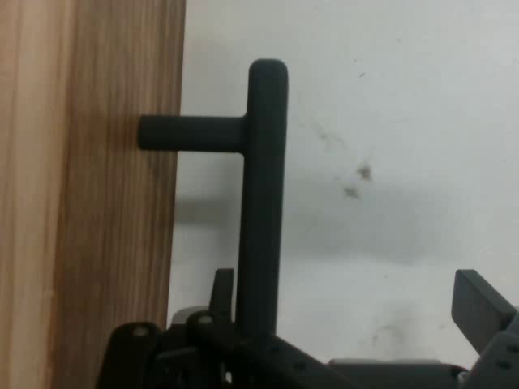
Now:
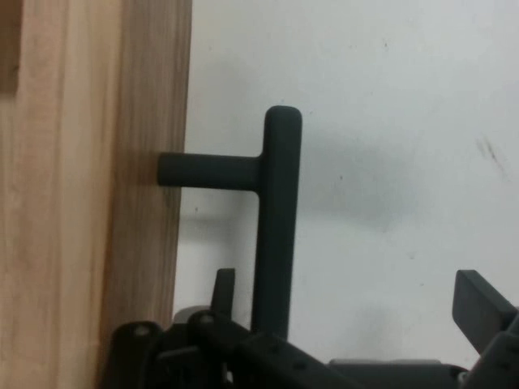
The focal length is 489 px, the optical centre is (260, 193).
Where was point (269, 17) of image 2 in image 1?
out of view
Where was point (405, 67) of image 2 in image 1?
out of view
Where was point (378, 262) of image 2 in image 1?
out of view
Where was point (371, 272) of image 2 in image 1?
out of view
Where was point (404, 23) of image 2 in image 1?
out of view
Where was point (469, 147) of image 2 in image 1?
out of view
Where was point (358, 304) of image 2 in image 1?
out of view
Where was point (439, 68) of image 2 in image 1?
out of view
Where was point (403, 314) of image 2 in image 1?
out of view
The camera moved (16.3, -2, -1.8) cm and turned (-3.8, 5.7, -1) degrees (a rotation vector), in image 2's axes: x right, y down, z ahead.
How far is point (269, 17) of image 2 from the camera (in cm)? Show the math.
In image 1: out of view, so can't triangulate
Depth ≈ 26.9 cm
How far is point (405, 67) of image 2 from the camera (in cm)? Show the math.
In image 1: out of view, so can't triangulate
Depth ≈ 26.7 cm
